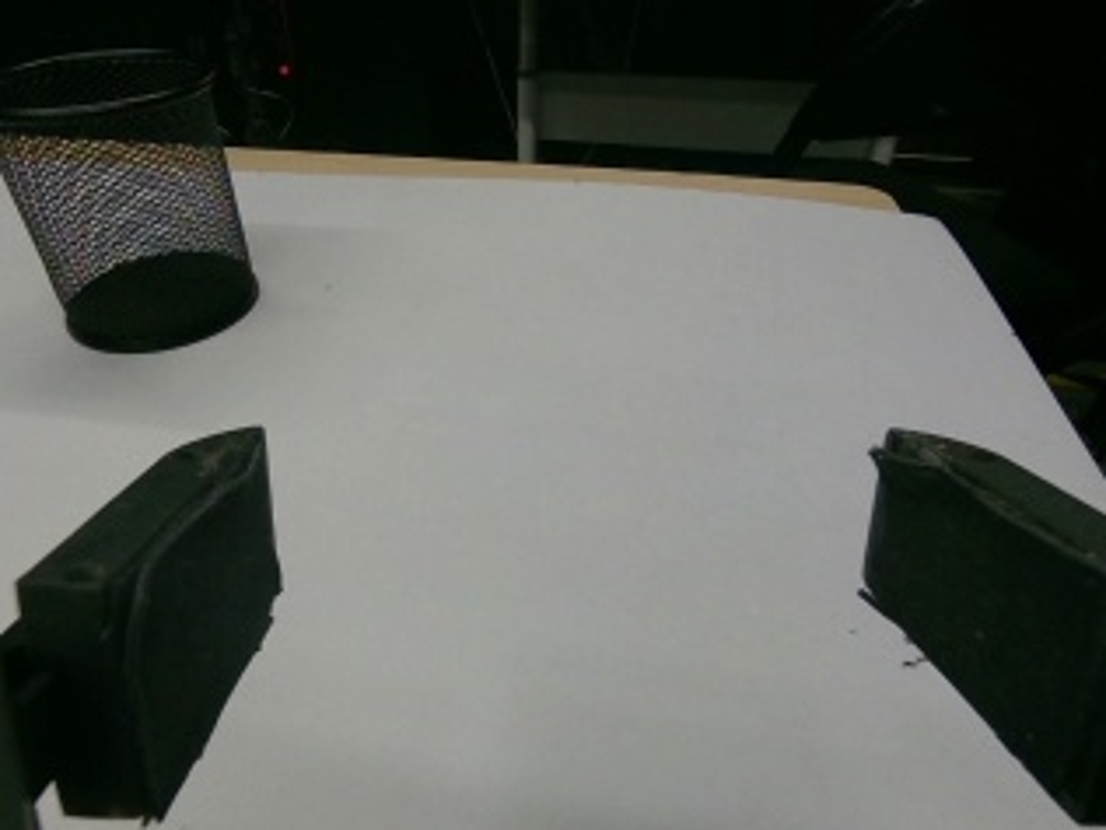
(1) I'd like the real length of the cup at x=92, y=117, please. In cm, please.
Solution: About 12.8 cm.
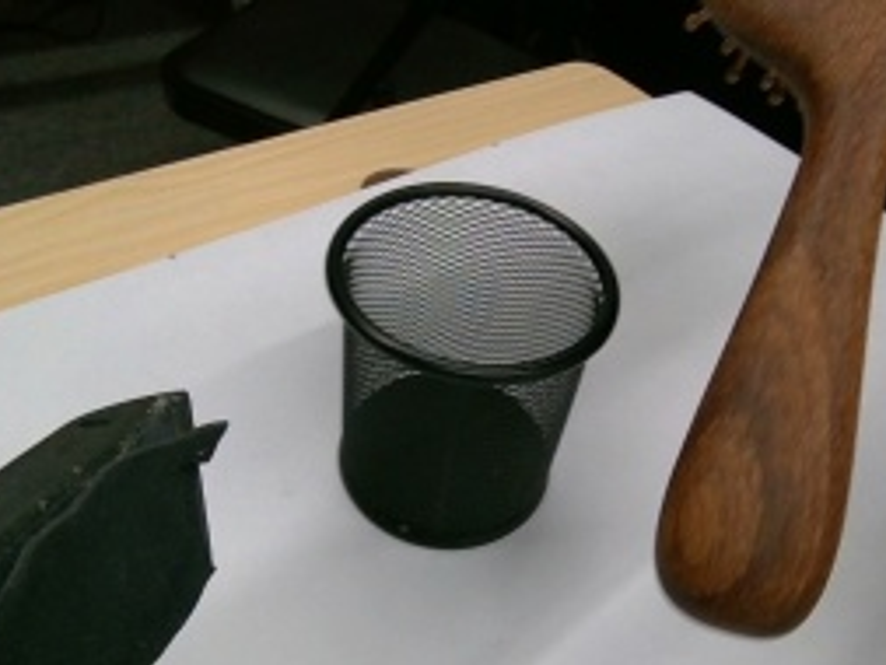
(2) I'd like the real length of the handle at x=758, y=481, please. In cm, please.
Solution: About 9.6 cm.
